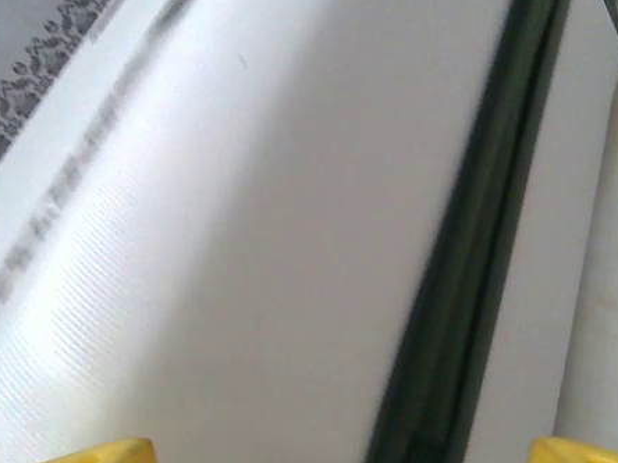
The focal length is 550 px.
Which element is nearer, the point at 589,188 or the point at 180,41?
the point at 180,41

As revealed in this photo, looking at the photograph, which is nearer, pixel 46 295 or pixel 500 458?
pixel 46 295

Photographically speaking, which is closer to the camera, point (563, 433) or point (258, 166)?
point (258, 166)

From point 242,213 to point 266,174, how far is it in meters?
0.01

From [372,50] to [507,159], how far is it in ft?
0.23

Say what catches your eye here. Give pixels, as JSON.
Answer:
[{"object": "black zipper band", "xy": [478, 281]}]

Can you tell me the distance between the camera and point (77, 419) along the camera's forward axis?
11.7 cm

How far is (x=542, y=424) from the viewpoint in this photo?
8.20 inches

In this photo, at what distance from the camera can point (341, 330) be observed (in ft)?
0.48

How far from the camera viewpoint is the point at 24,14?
0.64 m

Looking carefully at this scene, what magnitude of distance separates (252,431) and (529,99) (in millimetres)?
164

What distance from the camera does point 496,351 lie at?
187 millimetres

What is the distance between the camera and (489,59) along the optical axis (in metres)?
0.20

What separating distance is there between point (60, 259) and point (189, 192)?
0.04 m

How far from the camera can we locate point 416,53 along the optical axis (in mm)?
173

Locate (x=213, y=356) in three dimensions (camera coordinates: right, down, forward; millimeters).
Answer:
(-22, 29, 125)

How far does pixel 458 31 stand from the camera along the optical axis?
7.38 inches

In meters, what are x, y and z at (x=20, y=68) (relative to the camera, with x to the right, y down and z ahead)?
(-0.326, -0.184, 0.642)
